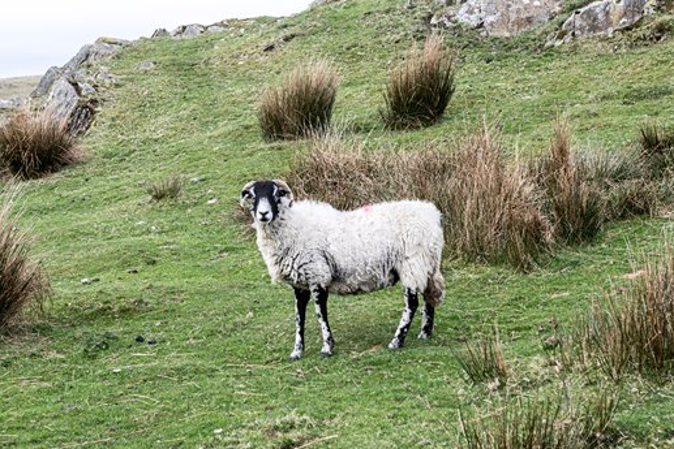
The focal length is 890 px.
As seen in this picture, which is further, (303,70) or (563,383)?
(303,70)

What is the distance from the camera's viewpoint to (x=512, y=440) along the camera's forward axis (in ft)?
15.0

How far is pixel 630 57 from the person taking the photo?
16.4m

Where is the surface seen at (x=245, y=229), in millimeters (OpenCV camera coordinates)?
(-1192, 68, 11645)

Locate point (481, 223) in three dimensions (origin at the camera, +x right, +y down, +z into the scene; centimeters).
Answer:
(149, -1, 918)

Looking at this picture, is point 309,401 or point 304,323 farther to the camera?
point 304,323

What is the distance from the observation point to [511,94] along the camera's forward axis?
51.8 ft

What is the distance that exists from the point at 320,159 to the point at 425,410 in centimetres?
656

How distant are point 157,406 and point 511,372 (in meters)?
2.57

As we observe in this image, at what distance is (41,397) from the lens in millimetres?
6898

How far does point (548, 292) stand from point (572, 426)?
3608 millimetres

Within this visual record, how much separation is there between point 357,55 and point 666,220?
1223cm

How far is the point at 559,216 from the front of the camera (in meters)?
9.29

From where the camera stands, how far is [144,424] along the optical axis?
6203mm

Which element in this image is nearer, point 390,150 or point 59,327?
point 59,327

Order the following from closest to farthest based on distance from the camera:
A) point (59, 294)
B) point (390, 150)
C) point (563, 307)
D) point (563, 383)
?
1. point (563, 383)
2. point (563, 307)
3. point (59, 294)
4. point (390, 150)

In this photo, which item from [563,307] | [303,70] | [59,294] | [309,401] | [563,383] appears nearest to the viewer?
[563,383]

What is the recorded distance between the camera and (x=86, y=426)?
20.7 feet

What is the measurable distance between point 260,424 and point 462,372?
4.78 ft

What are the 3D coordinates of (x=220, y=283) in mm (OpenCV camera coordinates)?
(-1270, 642, 9759)

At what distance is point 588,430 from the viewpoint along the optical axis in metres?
4.74

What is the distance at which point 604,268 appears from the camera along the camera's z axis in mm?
8496

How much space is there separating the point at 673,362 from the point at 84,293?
20.6 ft
